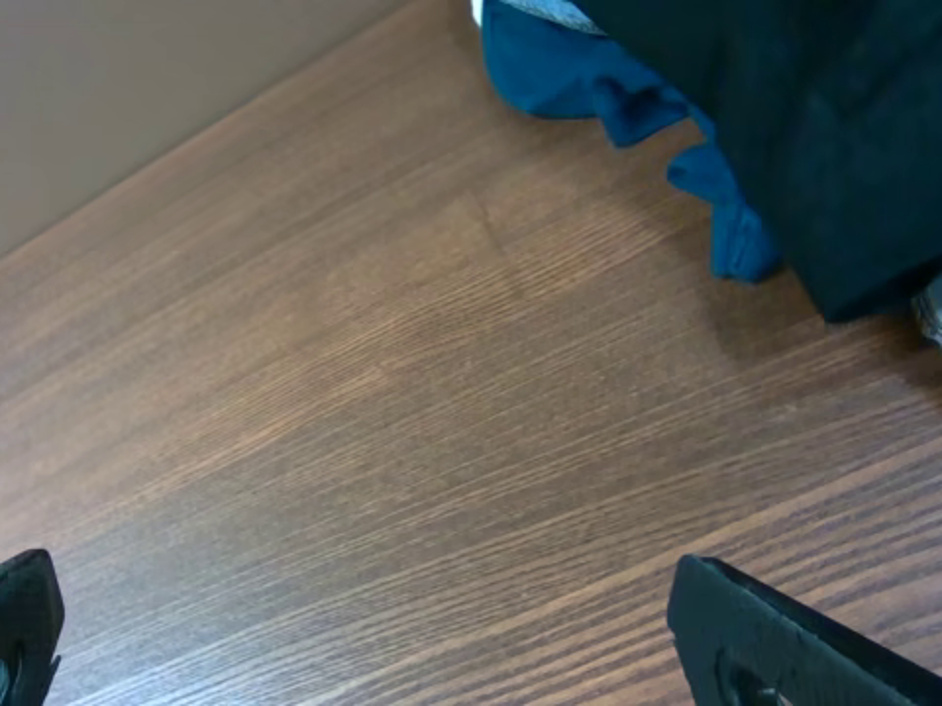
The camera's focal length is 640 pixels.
Aligning the TCP with the fabric at pixel (566,75) requires a shift to the right.
The side of the gripper that the black garment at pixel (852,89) is on is the right.
The fingertips would come level with the black garment after a forward move of 13 cm.
Along the tool axis, the fabric at pixel (566,75) sits beyond the tool tip by 30 cm.
